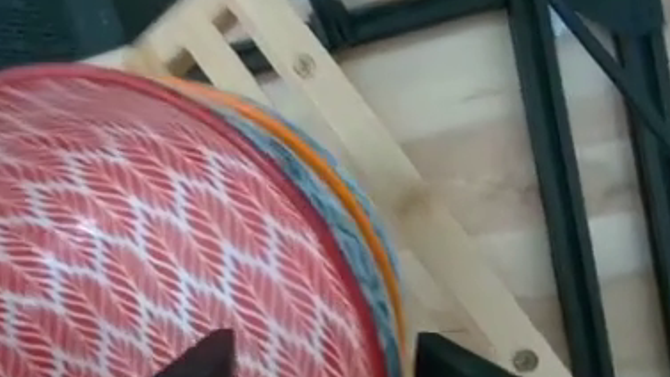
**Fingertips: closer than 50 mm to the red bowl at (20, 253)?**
nope

